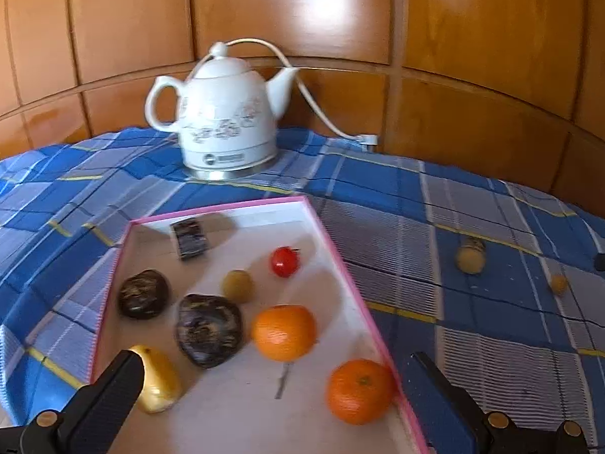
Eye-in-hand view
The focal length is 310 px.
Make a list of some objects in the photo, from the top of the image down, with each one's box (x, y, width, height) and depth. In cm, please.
white ceramic electric kettle: [145, 42, 153, 137]; 37.6 cm
red cherry tomato: [270, 247, 29, 31]; 25.5 cm
dark brown round object: [118, 269, 52, 50]; 22.5 cm
yellow fruit: [221, 270, 34, 34]; 23.7 cm
dark brown round object: [175, 294, 68, 75]; 19.3 cm
orange fruit: [252, 305, 65, 57]; 18.4 cm
yellow fruit: [131, 345, 51, 69]; 16.6 cm
orange fruit: [326, 359, 71, 66]; 15.0 cm

